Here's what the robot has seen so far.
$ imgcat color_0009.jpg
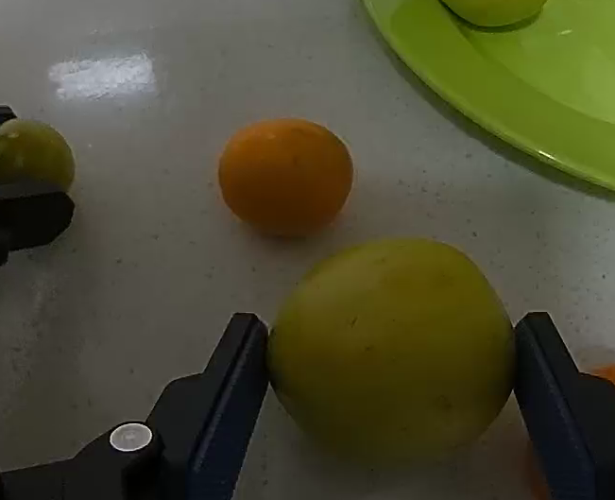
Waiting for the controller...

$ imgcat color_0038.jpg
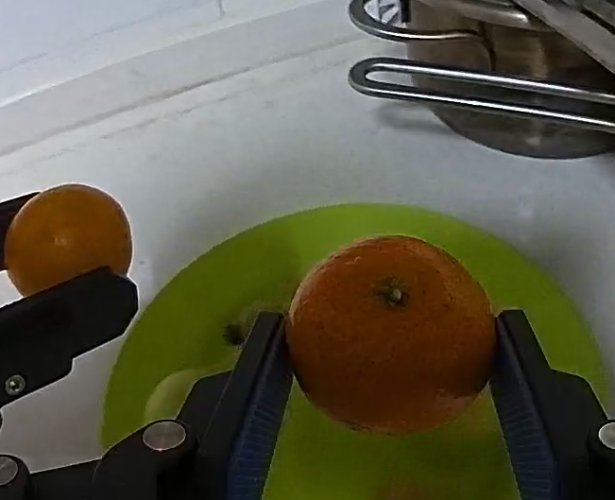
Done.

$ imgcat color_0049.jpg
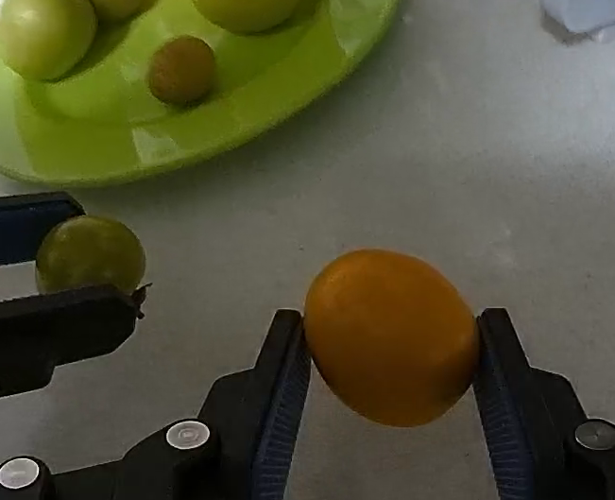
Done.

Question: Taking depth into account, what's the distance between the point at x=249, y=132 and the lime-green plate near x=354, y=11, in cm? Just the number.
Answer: 7.6

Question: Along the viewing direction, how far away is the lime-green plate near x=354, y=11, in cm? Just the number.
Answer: 22.1

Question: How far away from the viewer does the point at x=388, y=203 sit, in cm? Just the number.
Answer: 18.7

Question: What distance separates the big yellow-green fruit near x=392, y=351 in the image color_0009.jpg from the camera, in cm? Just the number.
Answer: 10.2

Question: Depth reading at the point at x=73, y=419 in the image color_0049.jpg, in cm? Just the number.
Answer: 16.6

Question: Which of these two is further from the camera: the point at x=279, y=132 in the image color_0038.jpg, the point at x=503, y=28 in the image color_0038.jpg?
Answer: point at x=279, y=132 in the image color_0038.jpg

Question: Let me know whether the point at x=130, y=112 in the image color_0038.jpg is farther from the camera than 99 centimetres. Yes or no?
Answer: No

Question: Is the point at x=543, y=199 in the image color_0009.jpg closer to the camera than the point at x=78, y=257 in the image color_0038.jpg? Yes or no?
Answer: No

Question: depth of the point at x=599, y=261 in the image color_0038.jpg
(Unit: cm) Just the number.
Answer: 28.3

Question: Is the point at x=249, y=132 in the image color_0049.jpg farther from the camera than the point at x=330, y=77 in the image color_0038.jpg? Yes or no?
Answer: No

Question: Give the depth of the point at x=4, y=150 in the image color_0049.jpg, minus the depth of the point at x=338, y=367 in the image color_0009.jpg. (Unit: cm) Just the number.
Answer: 10.8

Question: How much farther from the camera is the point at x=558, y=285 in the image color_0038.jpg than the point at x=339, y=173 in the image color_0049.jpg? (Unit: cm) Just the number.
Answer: 5.6

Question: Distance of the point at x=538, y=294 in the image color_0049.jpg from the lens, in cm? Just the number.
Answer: 16.0

